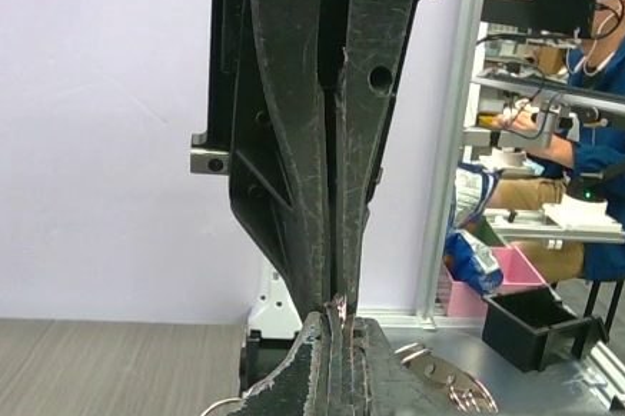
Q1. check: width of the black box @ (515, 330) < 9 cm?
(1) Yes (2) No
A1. (2) No

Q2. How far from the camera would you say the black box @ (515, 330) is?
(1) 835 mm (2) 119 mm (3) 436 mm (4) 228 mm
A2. (1) 835 mm

